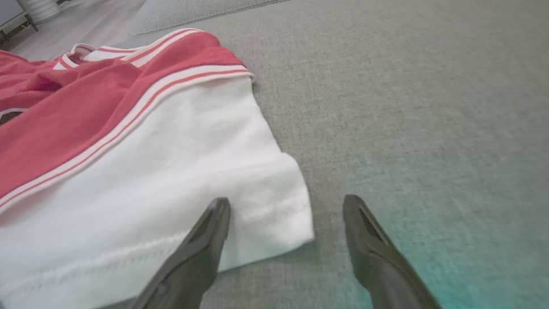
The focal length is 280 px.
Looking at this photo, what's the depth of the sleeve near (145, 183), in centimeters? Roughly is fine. approx. 12 centimeters
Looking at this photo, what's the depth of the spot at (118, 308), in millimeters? approx. 97 millimeters
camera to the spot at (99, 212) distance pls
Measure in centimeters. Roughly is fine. approx. 12 centimeters
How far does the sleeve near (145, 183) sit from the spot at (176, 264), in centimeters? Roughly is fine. approx. 6 centimeters
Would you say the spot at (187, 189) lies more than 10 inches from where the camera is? no
